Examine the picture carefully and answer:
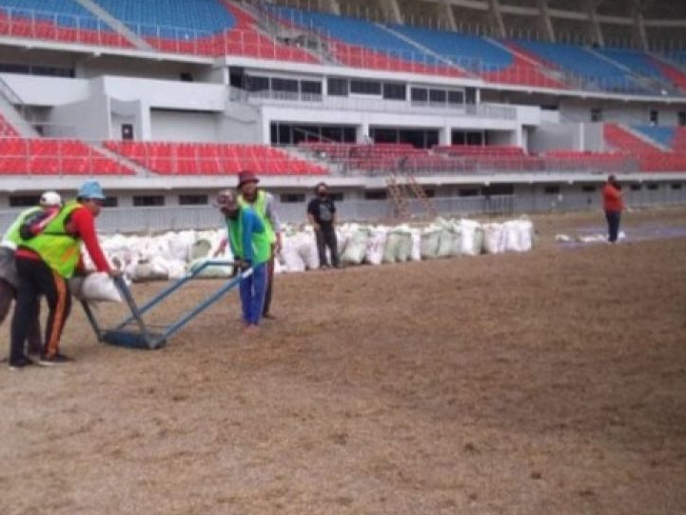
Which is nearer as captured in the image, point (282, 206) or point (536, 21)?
point (282, 206)

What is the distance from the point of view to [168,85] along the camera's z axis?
111 ft

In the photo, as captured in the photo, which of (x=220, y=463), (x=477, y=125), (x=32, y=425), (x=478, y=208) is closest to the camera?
(x=220, y=463)

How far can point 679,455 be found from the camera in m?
4.41

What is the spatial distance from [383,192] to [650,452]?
106ft

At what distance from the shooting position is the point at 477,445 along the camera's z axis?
4740 mm

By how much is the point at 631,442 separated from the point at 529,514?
124 cm

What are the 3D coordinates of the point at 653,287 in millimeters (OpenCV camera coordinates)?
(4205, 414, 11135)

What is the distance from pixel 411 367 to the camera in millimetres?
6860

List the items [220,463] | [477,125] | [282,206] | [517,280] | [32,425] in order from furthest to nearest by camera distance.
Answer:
1. [477,125]
2. [282,206]
3. [517,280]
4. [32,425]
5. [220,463]

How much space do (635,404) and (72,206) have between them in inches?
196

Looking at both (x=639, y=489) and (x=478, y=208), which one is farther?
(x=478, y=208)

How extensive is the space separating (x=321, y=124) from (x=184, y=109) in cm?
703

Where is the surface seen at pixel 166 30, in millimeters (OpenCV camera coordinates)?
(-8224, -10566, 37415)

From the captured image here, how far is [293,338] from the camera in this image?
8.45 m

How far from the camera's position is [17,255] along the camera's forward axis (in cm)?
724

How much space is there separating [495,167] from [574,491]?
121 feet

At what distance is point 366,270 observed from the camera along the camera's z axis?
1539cm

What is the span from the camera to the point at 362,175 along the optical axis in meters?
35.0

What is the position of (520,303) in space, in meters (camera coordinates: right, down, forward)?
(2.22, 0.57, 10.17)

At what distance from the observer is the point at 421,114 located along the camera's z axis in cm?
4255

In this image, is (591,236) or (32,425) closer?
(32,425)

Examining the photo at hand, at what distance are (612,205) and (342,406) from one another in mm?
15411
